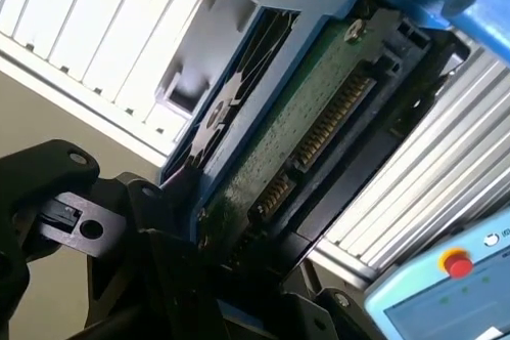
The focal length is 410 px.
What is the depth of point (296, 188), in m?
0.103
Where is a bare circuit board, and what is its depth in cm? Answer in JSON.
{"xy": [326, 86], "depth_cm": 10.1}
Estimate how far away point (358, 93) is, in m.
0.094
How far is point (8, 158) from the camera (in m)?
0.099
